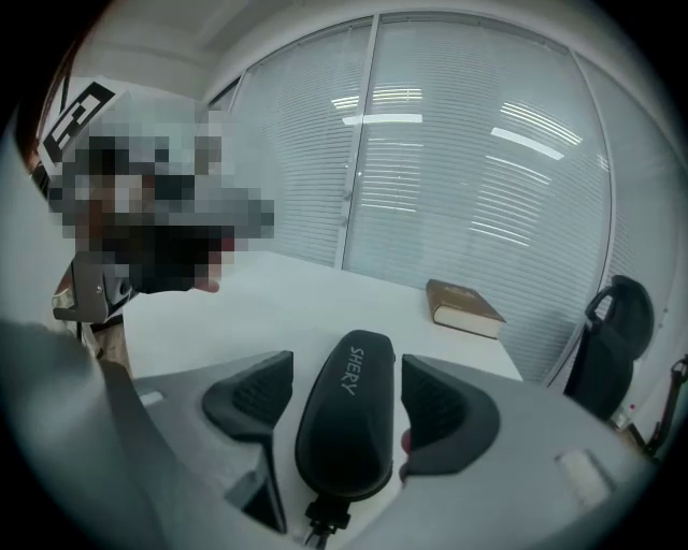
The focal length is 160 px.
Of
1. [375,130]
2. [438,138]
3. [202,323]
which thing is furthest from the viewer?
[375,130]

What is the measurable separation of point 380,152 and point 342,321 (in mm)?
592

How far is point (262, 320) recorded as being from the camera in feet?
0.86

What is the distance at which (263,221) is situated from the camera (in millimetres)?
99

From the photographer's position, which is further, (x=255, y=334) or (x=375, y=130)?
(x=375, y=130)

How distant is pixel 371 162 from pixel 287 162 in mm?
414

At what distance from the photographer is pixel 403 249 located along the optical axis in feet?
1.81

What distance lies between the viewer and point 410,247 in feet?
1.77

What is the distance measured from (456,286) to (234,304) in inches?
23.86

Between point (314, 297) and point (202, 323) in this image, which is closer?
point (202, 323)

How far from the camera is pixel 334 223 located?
63.1cm

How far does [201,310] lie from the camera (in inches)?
9.49

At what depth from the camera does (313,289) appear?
424 millimetres

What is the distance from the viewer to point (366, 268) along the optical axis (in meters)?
0.62

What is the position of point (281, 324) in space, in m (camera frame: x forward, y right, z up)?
(0.261, -0.110, -0.088)

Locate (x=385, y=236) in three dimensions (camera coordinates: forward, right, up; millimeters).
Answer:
(568, 144, 134)

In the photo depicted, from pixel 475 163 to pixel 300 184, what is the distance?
689mm

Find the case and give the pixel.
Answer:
[349,430]
